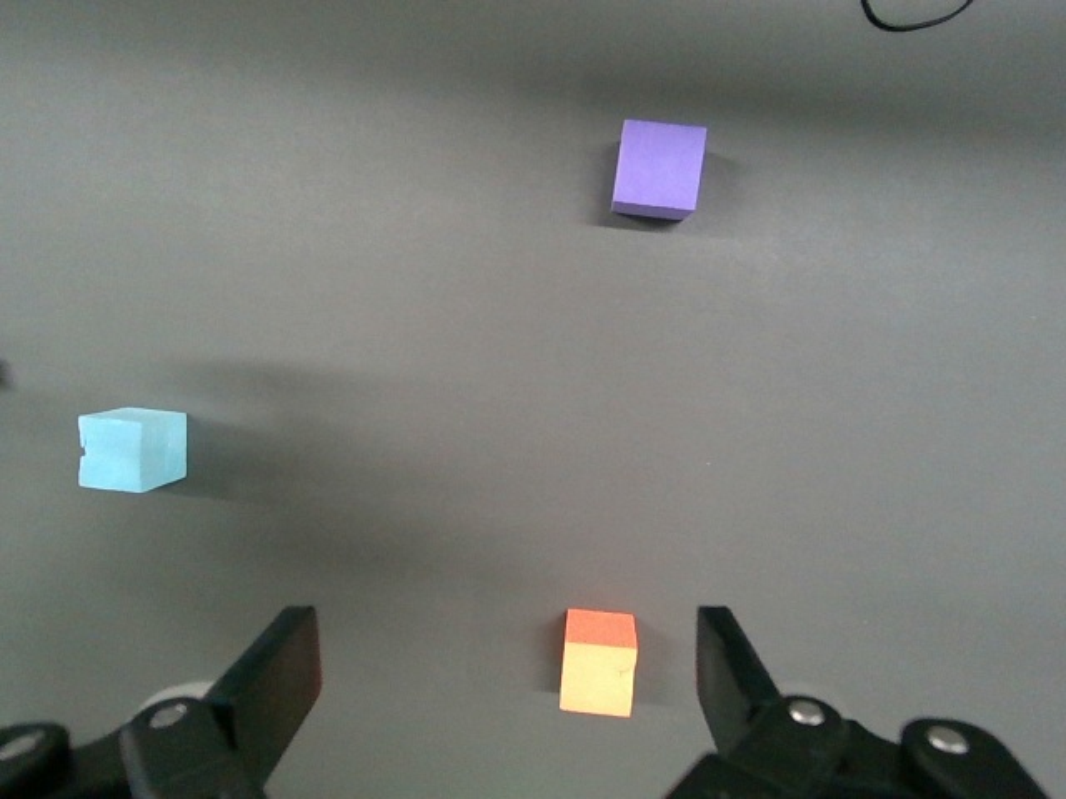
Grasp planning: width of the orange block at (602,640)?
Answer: 6.0 centimetres.
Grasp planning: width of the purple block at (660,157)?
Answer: 6.1 centimetres.
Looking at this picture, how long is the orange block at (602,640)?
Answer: 8.4 centimetres.
